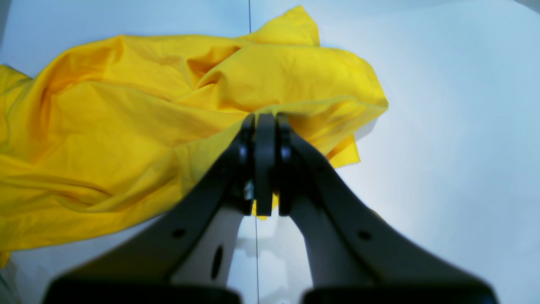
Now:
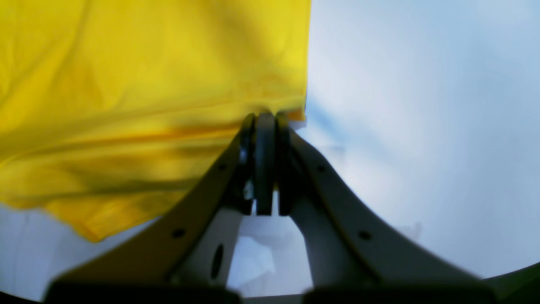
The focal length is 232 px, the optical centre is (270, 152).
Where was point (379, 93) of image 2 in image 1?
hidden
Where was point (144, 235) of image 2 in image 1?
on the gripper
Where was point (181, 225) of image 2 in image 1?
on the gripper
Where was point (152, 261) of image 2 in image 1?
on the gripper
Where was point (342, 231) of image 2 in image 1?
on the gripper
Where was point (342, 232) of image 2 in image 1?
on the gripper
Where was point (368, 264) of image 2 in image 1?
on the gripper
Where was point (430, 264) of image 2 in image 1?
on the gripper
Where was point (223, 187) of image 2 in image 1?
on the gripper
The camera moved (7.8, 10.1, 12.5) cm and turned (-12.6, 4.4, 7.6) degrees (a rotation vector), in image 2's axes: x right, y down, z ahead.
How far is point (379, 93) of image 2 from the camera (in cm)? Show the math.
Match in image 1: hidden, so can't triangulate
Estimated depth ≈ 18.2 cm
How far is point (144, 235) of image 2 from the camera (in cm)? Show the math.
Match in image 1: it moves with the camera, so can't triangulate
Estimated depth ≈ 5.7 cm
